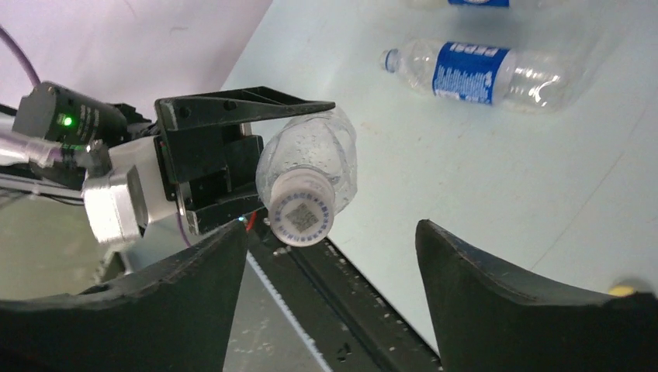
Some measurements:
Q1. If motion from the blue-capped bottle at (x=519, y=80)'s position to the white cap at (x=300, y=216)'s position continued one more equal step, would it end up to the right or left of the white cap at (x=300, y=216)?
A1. Left

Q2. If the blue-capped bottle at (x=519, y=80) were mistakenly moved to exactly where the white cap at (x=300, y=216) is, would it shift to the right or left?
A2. Left

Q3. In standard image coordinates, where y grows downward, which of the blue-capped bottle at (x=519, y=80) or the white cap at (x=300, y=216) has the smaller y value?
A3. The blue-capped bottle

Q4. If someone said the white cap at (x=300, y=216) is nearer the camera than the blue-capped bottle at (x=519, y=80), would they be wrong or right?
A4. Right

